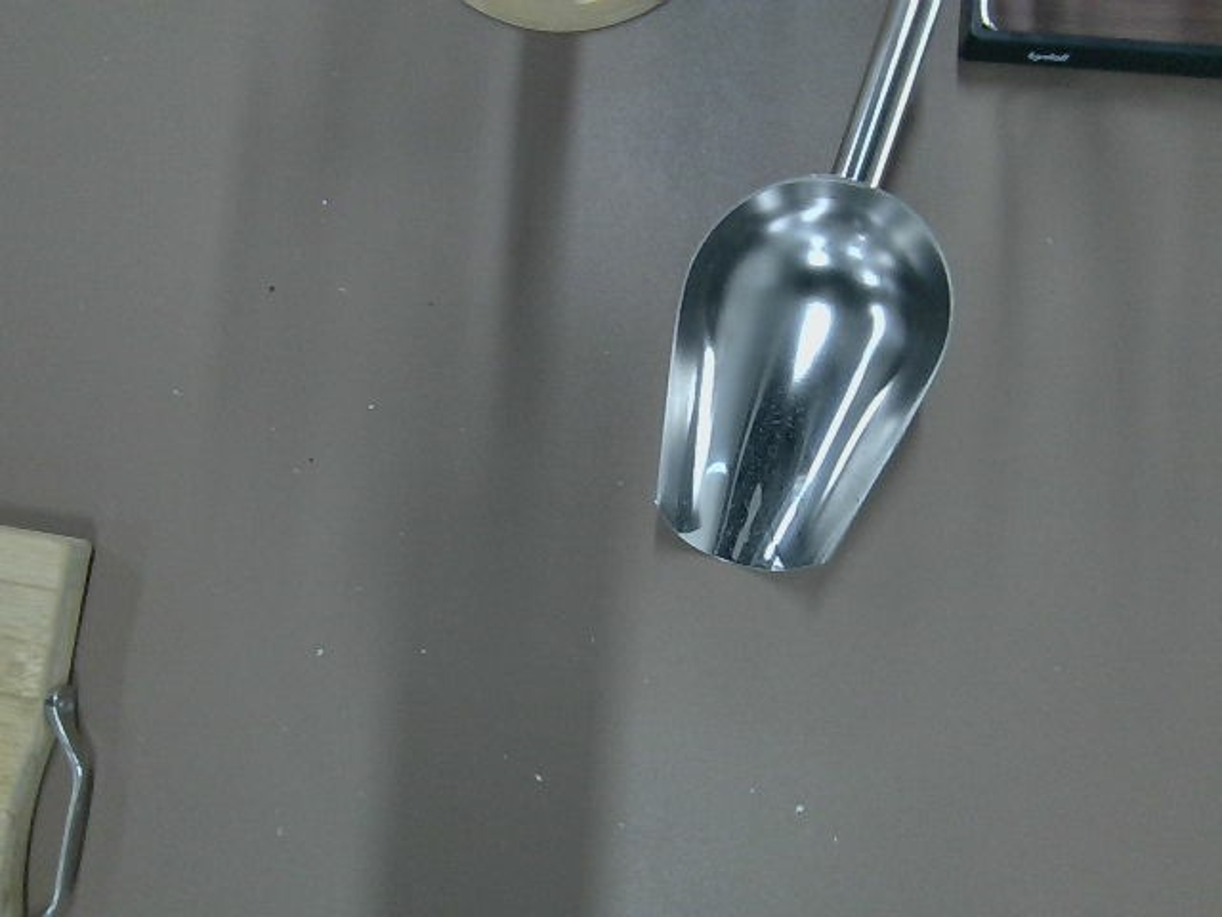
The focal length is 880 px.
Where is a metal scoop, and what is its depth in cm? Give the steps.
Location: (812, 329)
Endpoints: (695, 256), (950, 302)
Span in the image = sqrt((950 - 695)^2 + (302 - 256)^2) = 259 px
True span: about 9.2 cm
Depth = focal length * true span / span in the image = 880 * 9.2 / 259 = 31.3 cm
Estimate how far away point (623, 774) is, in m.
0.351
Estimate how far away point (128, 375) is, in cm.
38.2
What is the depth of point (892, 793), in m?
0.342
